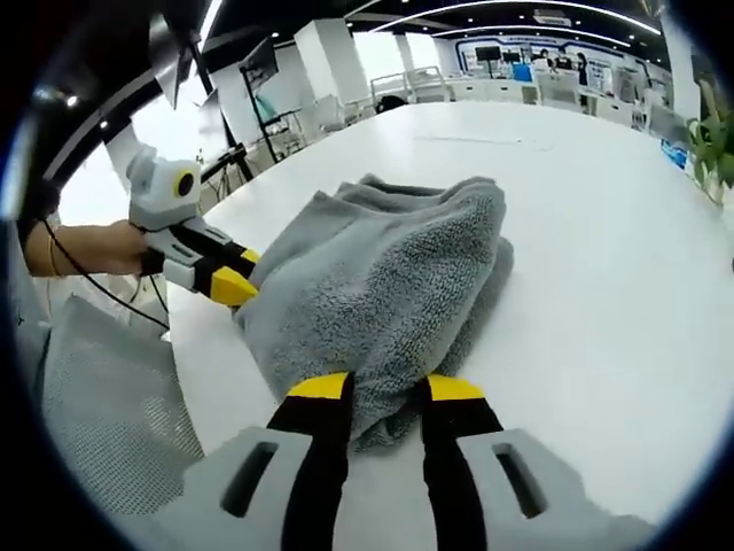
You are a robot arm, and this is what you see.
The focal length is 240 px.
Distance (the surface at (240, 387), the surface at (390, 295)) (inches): 5.7
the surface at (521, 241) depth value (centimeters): 18.3
